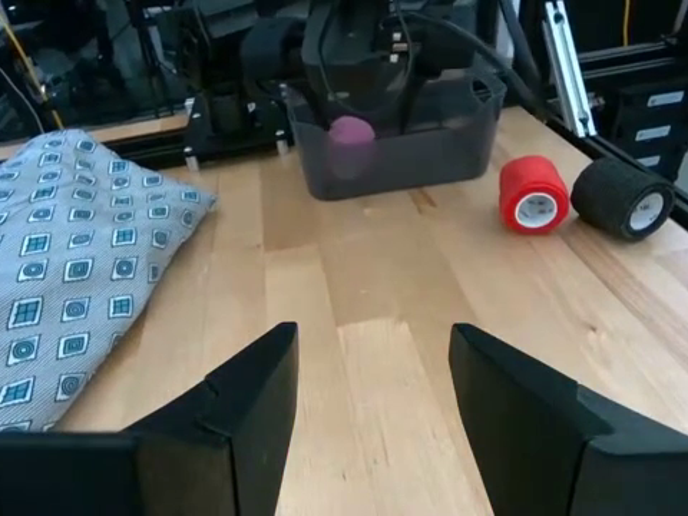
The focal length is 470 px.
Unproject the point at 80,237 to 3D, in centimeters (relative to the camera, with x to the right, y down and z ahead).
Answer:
(-20.0, -1.6, 34.4)

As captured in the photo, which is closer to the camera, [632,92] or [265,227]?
[265,227]

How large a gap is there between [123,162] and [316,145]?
18.6 centimetres

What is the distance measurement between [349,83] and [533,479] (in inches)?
12.70

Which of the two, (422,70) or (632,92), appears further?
(632,92)

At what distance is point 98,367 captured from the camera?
1.033ft

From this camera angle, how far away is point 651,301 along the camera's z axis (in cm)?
33.0

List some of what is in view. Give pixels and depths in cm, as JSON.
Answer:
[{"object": "smoky-grey tray", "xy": [403, 136], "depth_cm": 43.2}]

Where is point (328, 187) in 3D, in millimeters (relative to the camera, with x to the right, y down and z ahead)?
(-15, -70, 457)

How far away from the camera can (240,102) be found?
0.535m

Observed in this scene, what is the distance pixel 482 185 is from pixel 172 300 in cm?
31.4

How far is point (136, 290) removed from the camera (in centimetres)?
34.4

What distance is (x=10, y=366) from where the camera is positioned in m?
0.278

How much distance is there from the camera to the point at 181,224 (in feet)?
1.322

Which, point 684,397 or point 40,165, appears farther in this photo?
point 40,165

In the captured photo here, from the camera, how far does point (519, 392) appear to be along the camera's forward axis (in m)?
0.075

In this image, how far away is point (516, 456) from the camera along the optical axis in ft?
0.251

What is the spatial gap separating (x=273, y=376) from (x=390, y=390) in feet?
0.728
